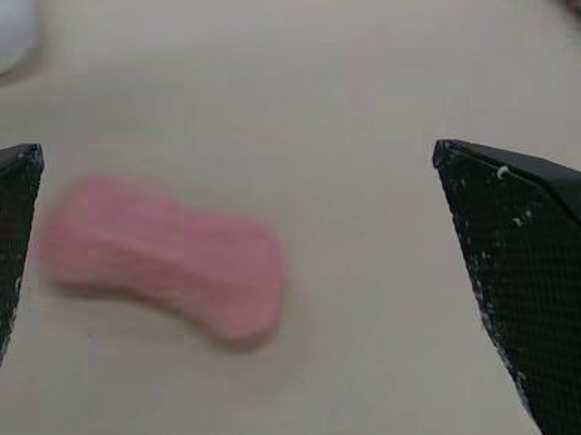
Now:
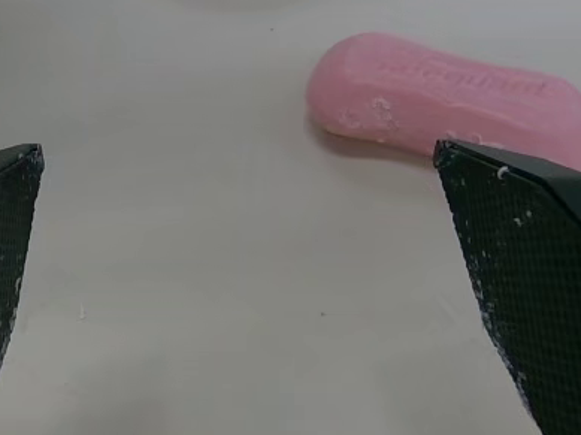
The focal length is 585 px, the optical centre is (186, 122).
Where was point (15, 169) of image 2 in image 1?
on the gripper
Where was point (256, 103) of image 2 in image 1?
out of view
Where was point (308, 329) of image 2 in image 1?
out of view
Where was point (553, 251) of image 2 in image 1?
on the gripper
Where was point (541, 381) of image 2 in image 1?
on the gripper
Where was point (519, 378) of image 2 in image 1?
on the gripper
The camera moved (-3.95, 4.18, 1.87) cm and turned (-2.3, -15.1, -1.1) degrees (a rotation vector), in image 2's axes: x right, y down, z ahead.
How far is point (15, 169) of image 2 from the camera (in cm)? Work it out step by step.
Same point in image 1: it moves with the camera, so can't triangulate
Depth ≈ 9.0 cm
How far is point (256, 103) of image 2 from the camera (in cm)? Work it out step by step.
Same point in image 1: out of view, so can't triangulate
Depth ≈ 21.4 cm
